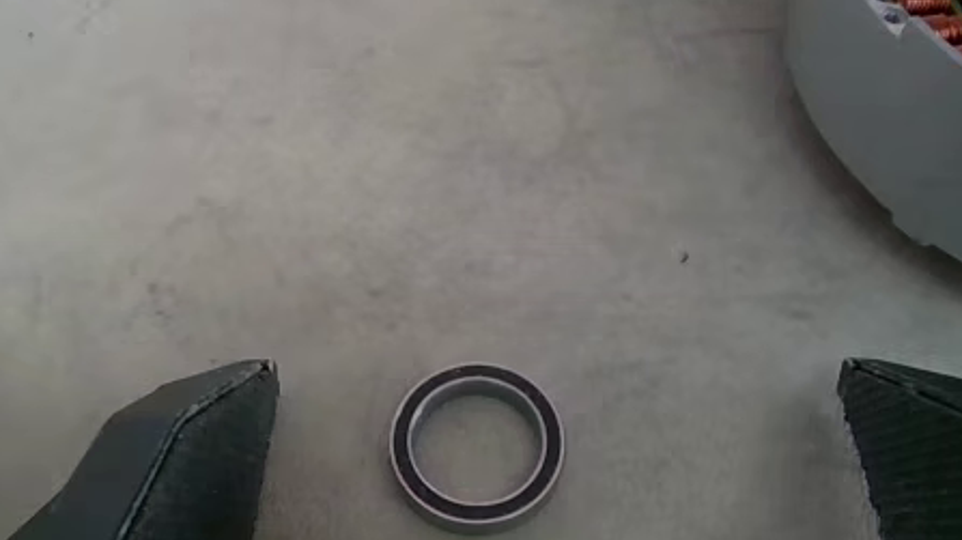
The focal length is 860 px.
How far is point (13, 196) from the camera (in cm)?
12.0
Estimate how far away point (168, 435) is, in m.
0.073
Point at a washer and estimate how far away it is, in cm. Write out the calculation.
Pixel: (472, 379)
Endpoints: (390, 448), (562, 448)
Apparent size = 562 - 390 = 172 px
Actual size ~ 2.0 cm
Depth = focal length * actual size / apparent size = 860 * 2.0 / 172 = 10.0 cm
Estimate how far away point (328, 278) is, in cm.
11.4
